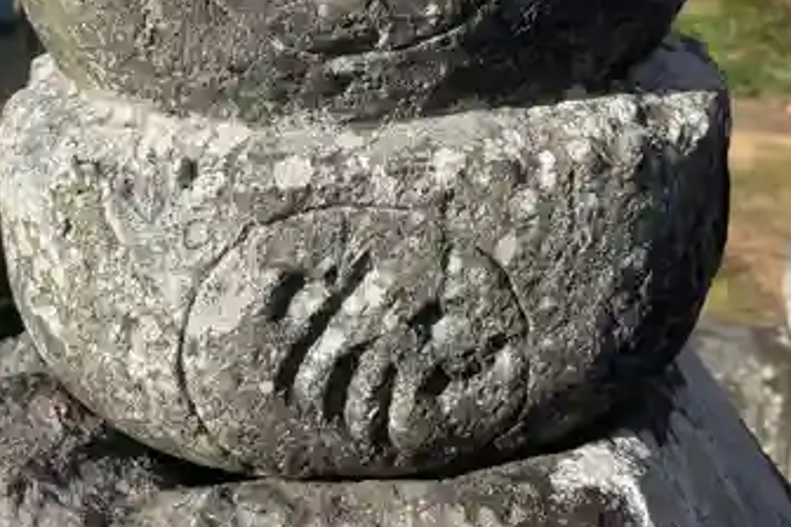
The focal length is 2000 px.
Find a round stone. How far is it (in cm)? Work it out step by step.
Location: (366, 271)
Opposite edges: (12, 285), (719, 257)
Span in pixels = sqrt((719 - 12)^2 + (285 - 257)^2) = 708 px
Physical span ≈ 28.0 cm
Distance = focal length * physical span / span in pixels = 2000 * 28.0 / 708 = 79.1 cm
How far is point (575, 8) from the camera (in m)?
0.790
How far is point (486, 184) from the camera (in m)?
0.776
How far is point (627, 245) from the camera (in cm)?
78.8
